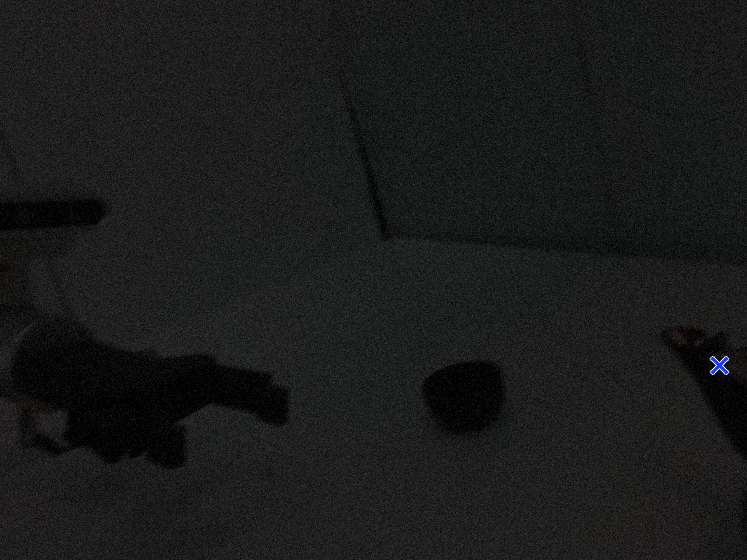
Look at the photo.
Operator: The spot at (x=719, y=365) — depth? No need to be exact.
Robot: 31 cm
